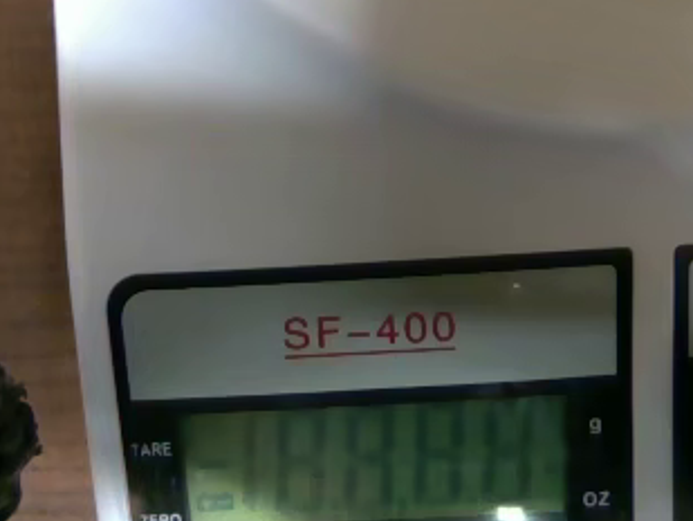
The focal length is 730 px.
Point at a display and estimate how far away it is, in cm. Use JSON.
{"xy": [447, 459], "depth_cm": 9.7}
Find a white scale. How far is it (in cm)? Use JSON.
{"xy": [259, 160], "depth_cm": 9.3}
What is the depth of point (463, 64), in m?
0.086
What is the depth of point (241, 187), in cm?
9.3
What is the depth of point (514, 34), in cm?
8.5
